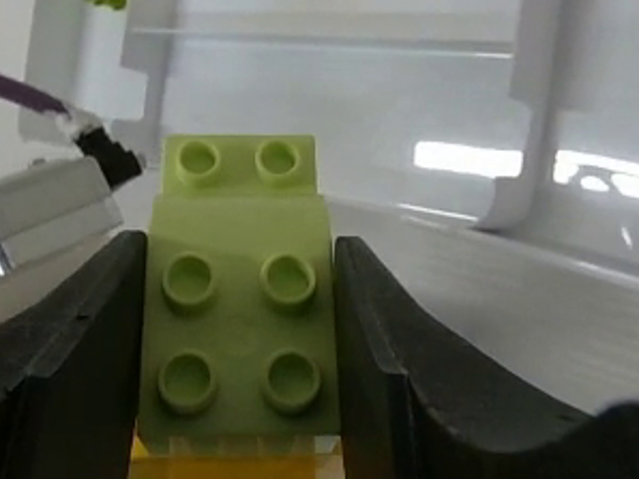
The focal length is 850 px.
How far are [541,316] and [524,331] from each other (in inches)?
0.42

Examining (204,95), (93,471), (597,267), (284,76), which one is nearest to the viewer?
(93,471)

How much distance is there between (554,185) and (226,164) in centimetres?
22.9

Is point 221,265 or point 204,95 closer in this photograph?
point 221,265

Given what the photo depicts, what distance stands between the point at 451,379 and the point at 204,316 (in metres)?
0.066

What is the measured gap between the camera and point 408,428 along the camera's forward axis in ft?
0.228

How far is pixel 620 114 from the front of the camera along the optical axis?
34.9cm

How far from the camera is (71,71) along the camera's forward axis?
23.28 inches

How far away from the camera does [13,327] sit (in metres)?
0.099

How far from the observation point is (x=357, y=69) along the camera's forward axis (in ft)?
1.420

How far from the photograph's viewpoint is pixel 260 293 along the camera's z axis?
14.5 cm

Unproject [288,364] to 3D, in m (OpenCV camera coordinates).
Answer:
(-0.005, 0.020, 0.141)

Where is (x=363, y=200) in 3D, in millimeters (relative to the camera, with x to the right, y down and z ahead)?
(22, -20, 431)

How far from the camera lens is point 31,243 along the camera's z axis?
0.230 metres

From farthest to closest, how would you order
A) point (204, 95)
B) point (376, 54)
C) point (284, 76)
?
1. point (204, 95)
2. point (284, 76)
3. point (376, 54)

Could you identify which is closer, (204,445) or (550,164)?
(204,445)

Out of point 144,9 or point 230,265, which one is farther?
point 144,9

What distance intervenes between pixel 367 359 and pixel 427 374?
1.1 centimetres

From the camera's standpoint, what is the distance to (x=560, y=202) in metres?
0.365

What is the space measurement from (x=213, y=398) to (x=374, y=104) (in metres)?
0.305

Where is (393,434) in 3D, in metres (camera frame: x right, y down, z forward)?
(0.006, 0.017, 0.077)

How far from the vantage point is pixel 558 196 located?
366 millimetres
